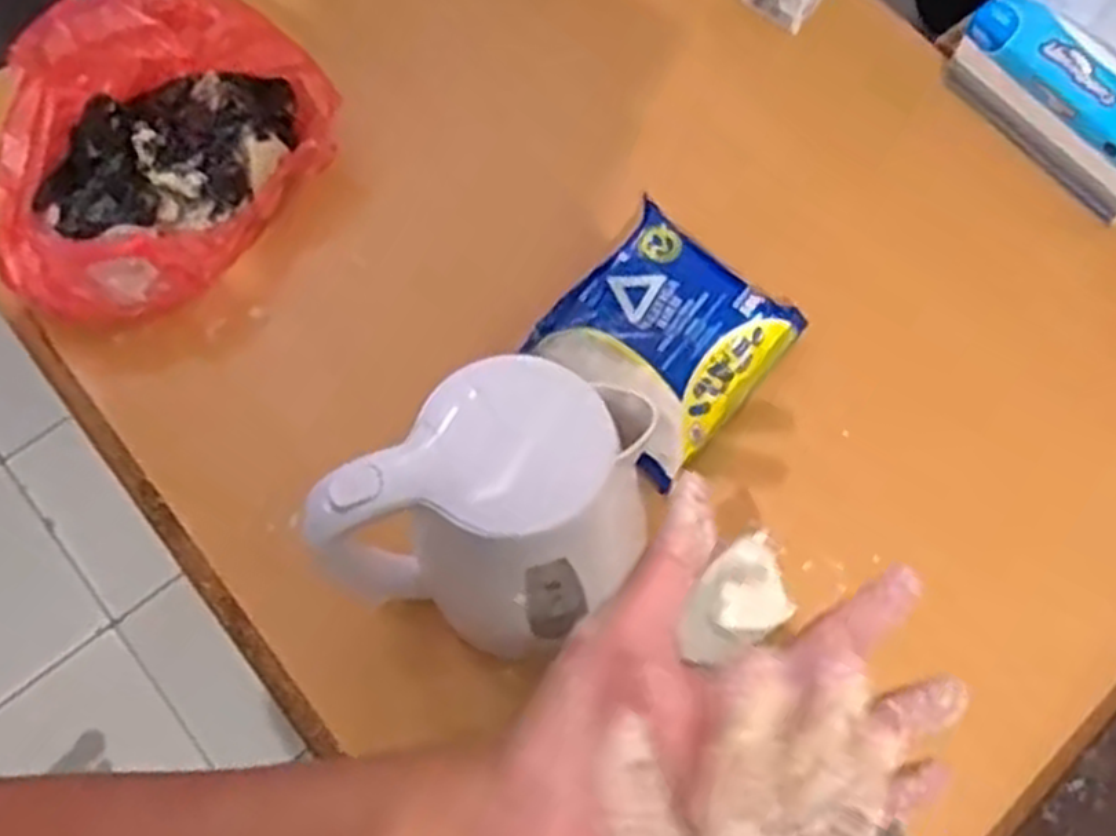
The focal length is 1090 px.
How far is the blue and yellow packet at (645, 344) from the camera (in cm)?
77.8
